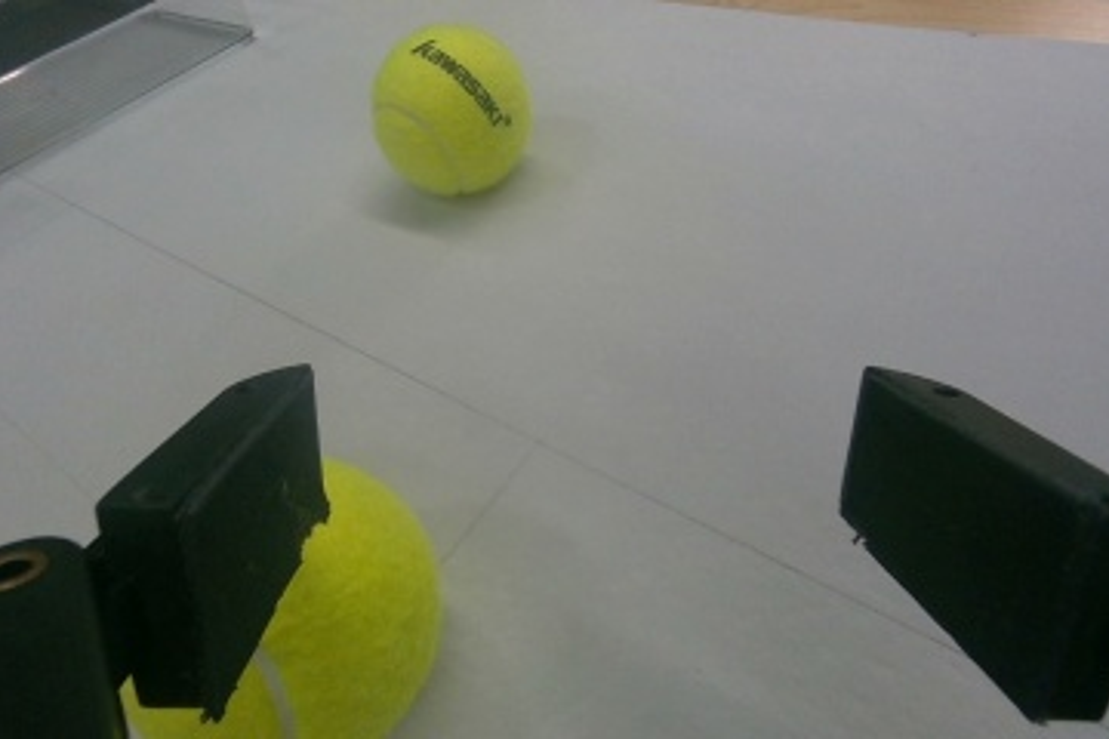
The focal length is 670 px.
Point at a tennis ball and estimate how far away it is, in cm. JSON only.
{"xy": [451, 100], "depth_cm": 25.4}
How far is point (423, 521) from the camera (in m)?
0.192
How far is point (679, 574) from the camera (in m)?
0.171
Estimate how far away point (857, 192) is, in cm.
26.2
